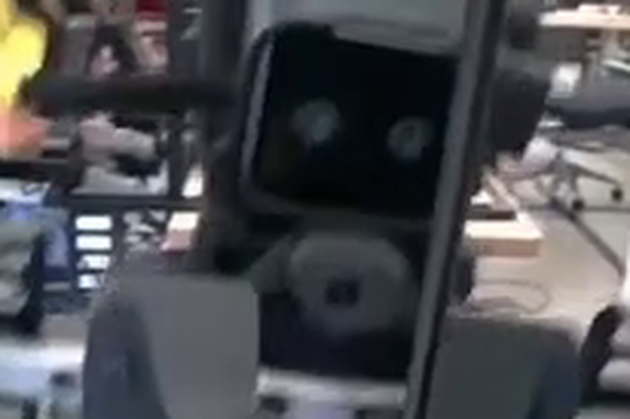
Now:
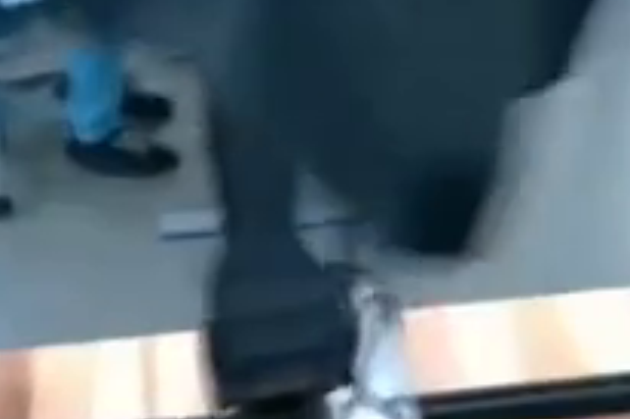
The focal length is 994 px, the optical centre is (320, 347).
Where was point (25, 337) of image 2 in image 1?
out of view
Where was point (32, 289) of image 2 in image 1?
out of view
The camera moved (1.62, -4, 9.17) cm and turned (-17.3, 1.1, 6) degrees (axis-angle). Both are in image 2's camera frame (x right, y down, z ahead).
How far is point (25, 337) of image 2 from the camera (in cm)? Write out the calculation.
In image 1: out of view, so can't triangulate
Depth by eye ~ 205.0 cm
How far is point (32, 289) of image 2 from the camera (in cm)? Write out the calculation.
In image 1: out of view, so can't triangulate
Depth by eye ~ 218.4 cm
